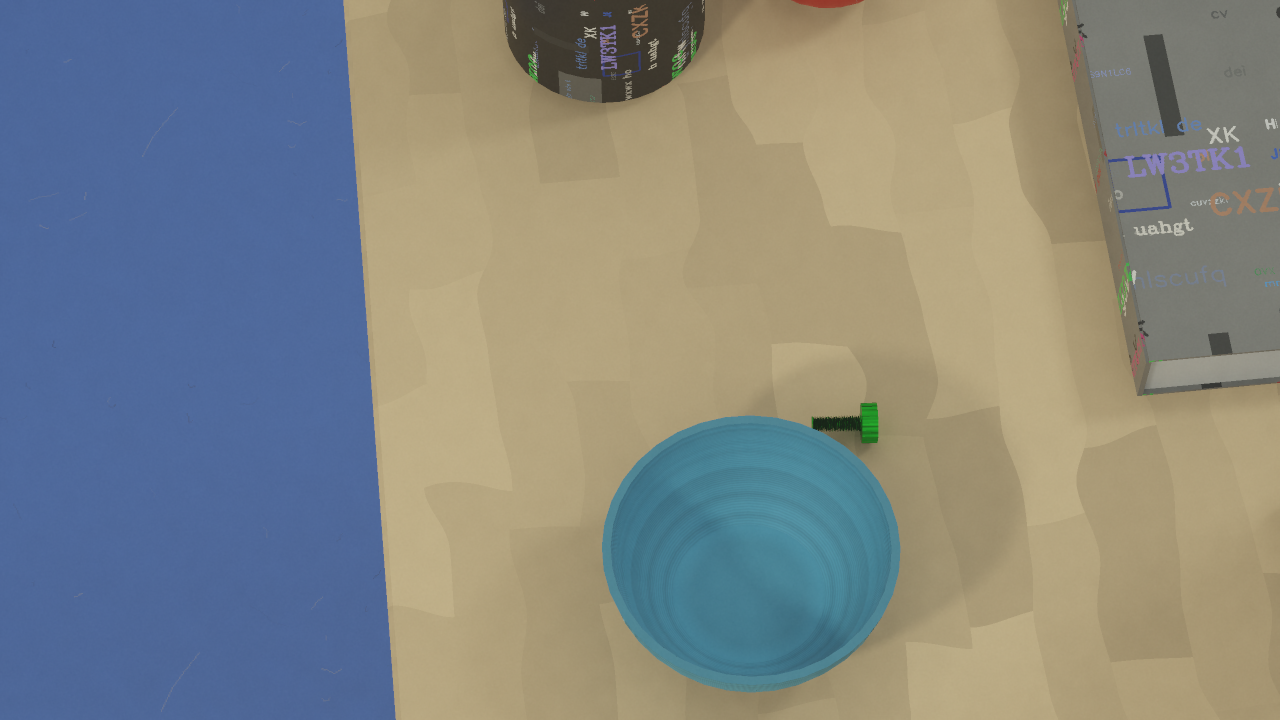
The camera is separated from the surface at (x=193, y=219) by 1.926 meters.
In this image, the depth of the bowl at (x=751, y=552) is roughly 1.092 meters.
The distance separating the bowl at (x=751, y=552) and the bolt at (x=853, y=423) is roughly 0.061 meters.
